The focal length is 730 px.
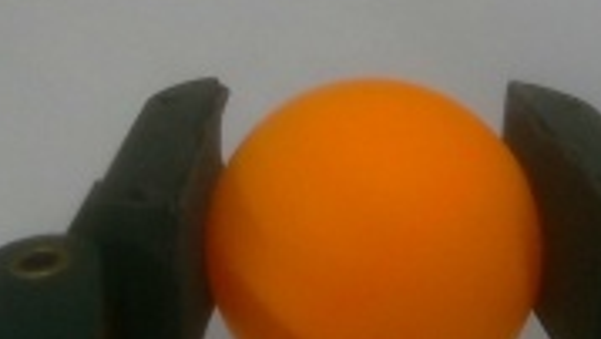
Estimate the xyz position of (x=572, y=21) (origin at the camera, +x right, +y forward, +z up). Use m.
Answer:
(0.072, 0.190, 0.039)

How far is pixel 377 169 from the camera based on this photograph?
0.221 feet

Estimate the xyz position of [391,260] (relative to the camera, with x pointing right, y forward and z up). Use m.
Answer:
(0.008, 0.066, -0.008)

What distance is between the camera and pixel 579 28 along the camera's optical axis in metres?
0.19

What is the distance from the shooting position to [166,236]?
62 mm

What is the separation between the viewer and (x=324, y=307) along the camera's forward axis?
68 millimetres

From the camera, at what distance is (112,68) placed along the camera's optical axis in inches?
7.17

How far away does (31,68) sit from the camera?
0.18m

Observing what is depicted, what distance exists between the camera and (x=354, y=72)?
181mm

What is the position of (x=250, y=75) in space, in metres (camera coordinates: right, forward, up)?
(-0.013, 0.181, 0.024)

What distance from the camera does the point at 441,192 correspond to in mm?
68

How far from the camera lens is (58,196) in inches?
6.43
